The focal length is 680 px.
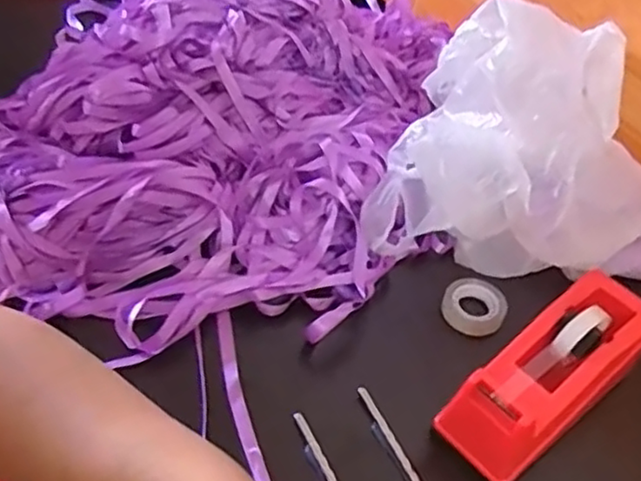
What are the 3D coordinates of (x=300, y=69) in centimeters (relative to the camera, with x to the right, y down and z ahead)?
(-1.9, -15.7, 64.5)

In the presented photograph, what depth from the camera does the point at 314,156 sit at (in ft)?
1.873

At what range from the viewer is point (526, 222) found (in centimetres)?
44.1

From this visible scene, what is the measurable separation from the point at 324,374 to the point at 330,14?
1.142 ft

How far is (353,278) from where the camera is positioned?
513 mm

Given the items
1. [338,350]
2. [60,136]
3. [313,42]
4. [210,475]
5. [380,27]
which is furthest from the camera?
[380,27]

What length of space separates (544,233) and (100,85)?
37.4cm

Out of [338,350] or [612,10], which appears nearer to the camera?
[338,350]

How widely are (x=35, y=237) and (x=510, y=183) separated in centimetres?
34.6

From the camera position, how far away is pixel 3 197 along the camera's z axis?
528mm

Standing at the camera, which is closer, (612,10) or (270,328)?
(270,328)

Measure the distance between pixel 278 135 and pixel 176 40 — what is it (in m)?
0.120

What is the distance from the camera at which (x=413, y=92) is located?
2.224 feet

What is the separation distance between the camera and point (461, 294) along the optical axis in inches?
20.93

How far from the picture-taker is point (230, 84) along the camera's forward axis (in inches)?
23.36

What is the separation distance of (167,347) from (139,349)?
0.019 m

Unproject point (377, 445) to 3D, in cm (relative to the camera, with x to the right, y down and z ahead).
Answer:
(3.7, 13.6, 44.1)

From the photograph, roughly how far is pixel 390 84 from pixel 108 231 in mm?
305

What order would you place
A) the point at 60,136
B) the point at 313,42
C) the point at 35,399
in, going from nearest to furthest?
the point at 35,399 → the point at 60,136 → the point at 313,42

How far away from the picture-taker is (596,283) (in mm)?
466

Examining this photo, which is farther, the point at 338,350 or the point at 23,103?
the point at 23,103

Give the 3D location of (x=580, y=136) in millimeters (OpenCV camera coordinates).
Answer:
(161, -63, 431)

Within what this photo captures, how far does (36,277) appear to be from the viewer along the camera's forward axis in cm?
52.2
